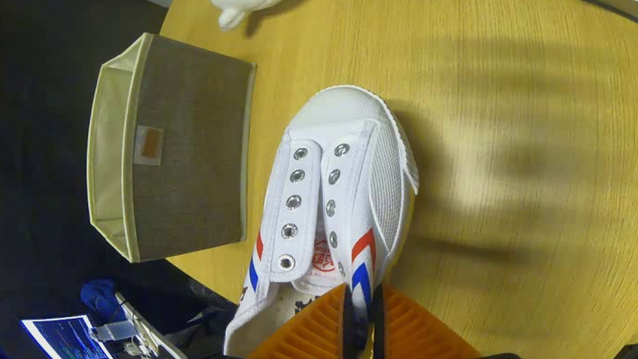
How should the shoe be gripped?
Gently, by one side of its opening.
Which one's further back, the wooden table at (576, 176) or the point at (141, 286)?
The point at (141, 286)
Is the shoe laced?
No, its eyelets are empty and no laces are threaded through them.
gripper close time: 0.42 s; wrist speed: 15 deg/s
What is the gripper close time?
The gripper close time is 0.42 s.
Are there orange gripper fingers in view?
Yes, orange ribbed fingers are visible at the bottom.
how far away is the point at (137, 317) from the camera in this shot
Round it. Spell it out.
Thirty-one inches
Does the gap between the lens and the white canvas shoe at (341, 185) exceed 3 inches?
Yes
